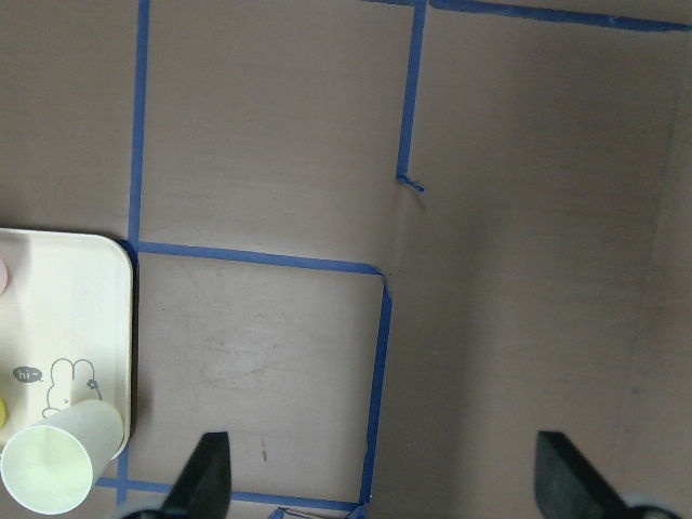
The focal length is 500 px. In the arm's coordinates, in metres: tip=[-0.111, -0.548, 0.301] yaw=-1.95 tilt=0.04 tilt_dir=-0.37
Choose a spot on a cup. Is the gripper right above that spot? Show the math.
Cup: pixel (54, 460)
Where the gripper would land: (364, 298)
Offset right in the image ≈ -0.290 m
Offset up in the image ≈ -0.141 m
Image right, in the arm's axes = (cos(yaw), sin(yaw)) = (cos(-1.95), sin(-1.95)) = (-0.370, -0.929)
Image up, in the arm's axes = (-sin(yaw), cos(yaw)) = (0.929, -0.370)
Move = offset right × image right + offset up × image up = -0.290 × (-0.370, -0.929) + (-0.141) × (0.929, -0.370) = (-0.024, 0.322) m
Target = tip + move = (-0.111, -0.548) + (-0.024, 0.322) = (-0.135, -0.226) m
Length of the move = √((-0.024)² + 0.322²) = 0.323 m
Lined up (within 0.02 m)? 0.323 ≥ 0.02, so no
